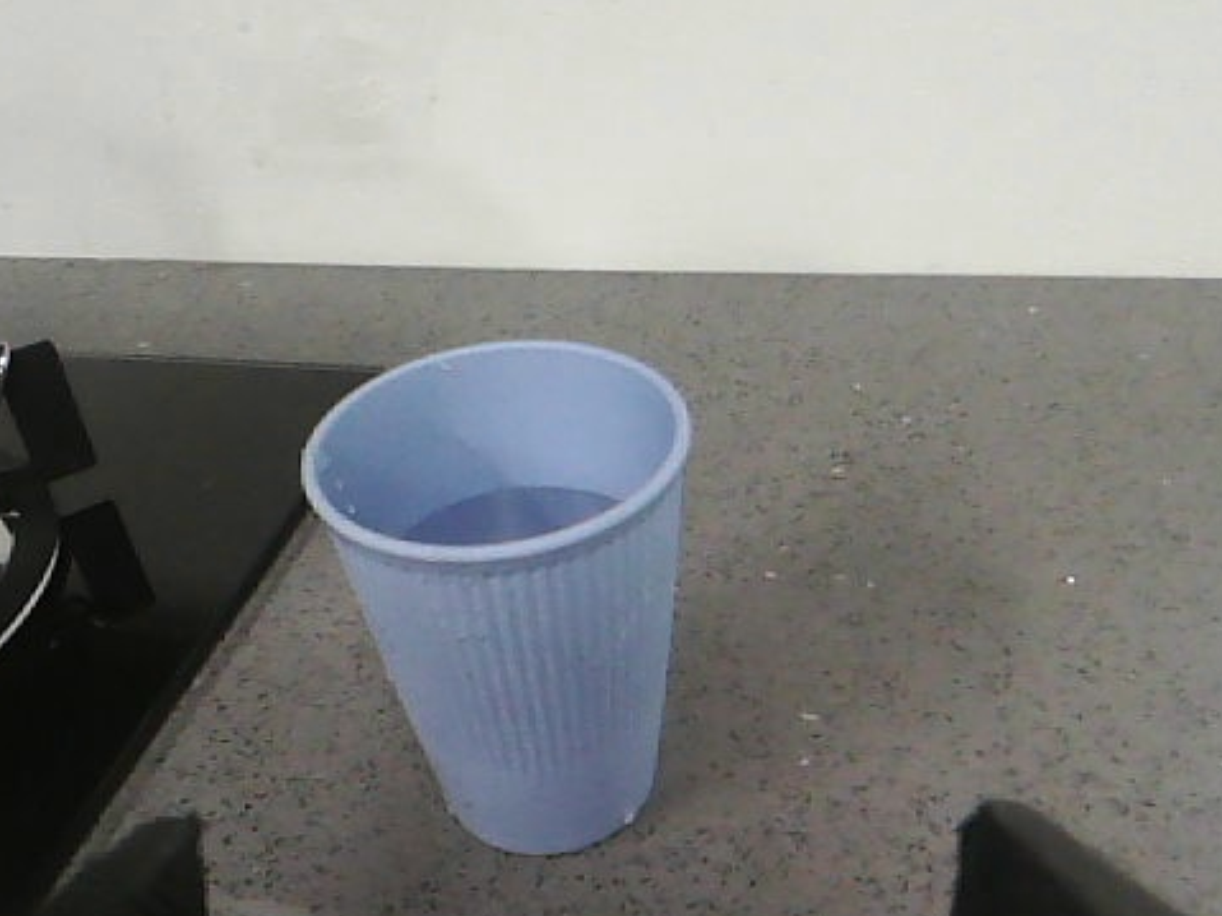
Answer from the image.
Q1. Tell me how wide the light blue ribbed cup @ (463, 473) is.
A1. 7.0 centimeters

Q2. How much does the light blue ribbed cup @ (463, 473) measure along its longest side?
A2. 11.9 centimeters

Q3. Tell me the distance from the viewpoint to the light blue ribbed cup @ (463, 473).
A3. 30.5 centimeters

